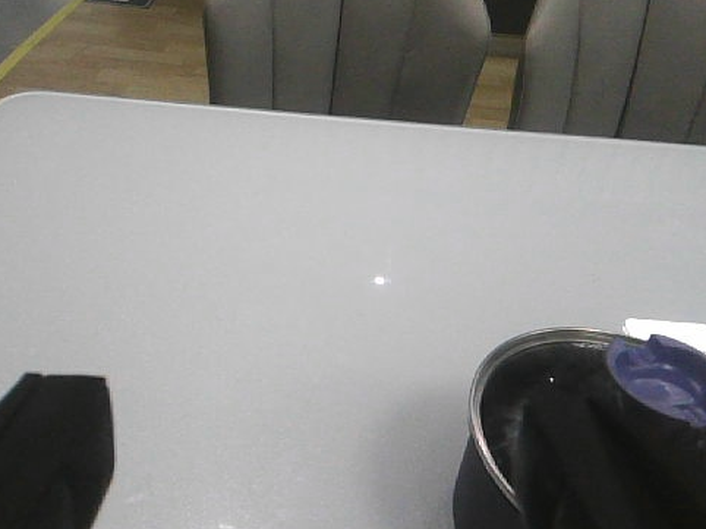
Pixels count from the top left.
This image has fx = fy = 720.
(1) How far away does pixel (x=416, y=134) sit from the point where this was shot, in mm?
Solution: Close to 865 mm.
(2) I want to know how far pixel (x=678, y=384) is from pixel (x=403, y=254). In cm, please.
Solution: Straight line: 32.7 cm.
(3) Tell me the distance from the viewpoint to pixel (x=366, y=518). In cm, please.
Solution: 42.6 cm or so.
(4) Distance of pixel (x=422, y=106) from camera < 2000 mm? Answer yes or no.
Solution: yes
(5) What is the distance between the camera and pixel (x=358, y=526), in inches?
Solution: Maybe 16.6 in.
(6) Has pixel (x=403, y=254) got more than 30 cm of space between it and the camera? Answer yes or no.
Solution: yes
